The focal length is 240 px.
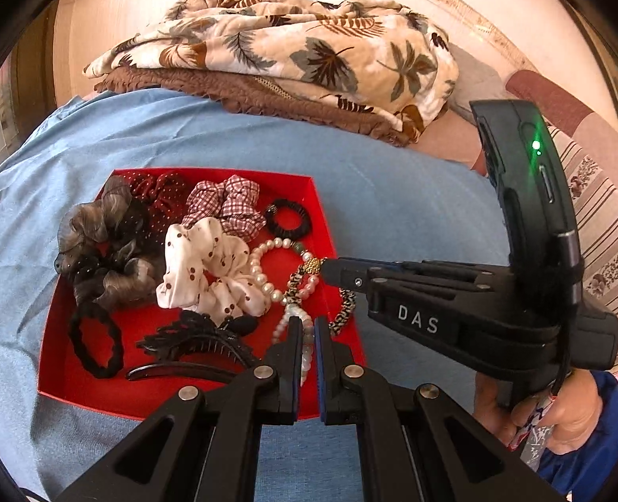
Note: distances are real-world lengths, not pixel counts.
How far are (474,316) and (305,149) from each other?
375mm

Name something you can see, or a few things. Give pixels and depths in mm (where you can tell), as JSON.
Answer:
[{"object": "pearl bracelet", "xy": [260, 275]}, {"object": "red tray", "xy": [320, 218], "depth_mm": 236}, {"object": "folded leaf-print blanket", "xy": [311, 54], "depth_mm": 351}, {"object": "gold bead", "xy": [311, 266], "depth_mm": 221}]

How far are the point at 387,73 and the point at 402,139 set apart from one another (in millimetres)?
179

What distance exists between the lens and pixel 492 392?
0.080 meters

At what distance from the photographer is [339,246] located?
0.265 m

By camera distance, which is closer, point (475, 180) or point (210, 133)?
point (210, 133)

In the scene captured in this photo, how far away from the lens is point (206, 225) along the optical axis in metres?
0.167

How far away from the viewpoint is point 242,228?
212 millimetres

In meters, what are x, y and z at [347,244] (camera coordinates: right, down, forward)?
(0.043, -0.008, 0.270)

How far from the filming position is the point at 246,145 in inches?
13.55

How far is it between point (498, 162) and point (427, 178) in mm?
437

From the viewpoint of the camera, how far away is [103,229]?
12.9cm

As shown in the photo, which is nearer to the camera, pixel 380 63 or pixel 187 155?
pixel 187 155

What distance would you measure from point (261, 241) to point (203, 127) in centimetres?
27.3

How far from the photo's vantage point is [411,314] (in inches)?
3.03

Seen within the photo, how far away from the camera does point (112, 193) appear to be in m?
0.136

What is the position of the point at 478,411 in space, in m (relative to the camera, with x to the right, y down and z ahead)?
(0.090, 0.083, 0.083)

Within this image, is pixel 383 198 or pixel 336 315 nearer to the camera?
pixel 336 315
